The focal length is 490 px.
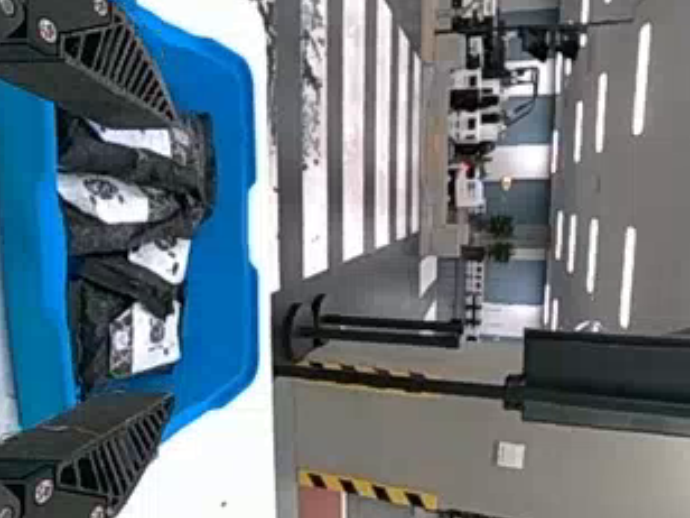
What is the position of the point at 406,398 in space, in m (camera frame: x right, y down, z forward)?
(0.324, 0.733, 2.549)

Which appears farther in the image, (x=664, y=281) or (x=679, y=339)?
(x=664, y=281)

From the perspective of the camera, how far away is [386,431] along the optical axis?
259.2 centimetres

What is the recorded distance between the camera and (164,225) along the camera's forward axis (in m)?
0.383

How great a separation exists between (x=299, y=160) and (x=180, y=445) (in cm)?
229.3

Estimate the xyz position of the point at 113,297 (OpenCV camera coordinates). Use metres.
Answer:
(-0.173, 0.029, 0.363)

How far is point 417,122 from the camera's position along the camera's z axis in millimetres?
6157

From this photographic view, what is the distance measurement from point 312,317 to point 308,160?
3.030 feet

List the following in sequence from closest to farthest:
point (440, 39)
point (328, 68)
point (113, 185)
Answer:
point (113, 185)
point (328, 68)
point (440, 39)

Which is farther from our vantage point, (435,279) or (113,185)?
(435,279)

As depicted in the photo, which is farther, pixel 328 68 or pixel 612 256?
pixel 612 256

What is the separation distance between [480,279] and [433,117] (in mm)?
5550

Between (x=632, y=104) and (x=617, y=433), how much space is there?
5278 millimetres

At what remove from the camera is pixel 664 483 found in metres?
2.203

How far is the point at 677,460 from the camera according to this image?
7.157ft

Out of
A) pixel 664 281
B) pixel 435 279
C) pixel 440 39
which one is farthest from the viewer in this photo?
pixel 435 279

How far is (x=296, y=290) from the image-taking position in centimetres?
271.0

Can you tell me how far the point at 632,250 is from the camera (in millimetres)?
5707

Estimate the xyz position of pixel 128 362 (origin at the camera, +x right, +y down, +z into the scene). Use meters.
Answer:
(-0.166, 0.079, 0.372)

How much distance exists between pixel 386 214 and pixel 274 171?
2.464 meters

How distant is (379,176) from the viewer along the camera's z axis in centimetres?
439.7

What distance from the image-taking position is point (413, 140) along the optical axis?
5.992 metres

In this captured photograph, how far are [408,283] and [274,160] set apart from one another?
4.017 meters
